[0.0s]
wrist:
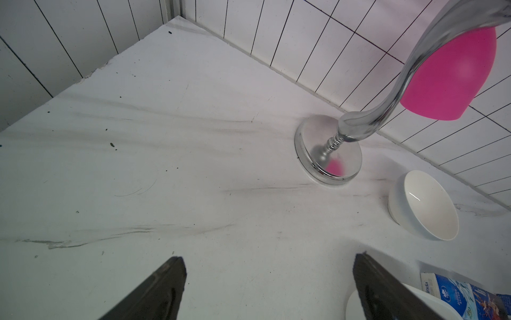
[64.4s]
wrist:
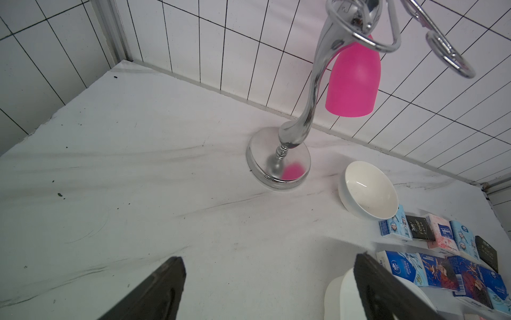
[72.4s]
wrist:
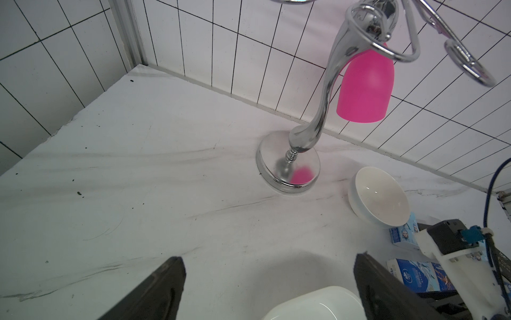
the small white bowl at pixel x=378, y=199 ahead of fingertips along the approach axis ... 9.9 inches
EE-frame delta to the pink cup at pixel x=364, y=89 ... Right by 6.0 inches, then up by 2.2 inches, then forward by 8.8 inches
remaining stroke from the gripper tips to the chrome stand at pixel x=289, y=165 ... 10.7 inches
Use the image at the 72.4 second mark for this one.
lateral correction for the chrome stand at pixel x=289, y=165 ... Right
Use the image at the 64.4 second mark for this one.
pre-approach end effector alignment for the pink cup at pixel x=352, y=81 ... Right by 5.3 inches, then up by 2.6 inches
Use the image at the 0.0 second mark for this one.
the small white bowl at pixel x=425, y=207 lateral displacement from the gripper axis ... Right by 13.0 inches
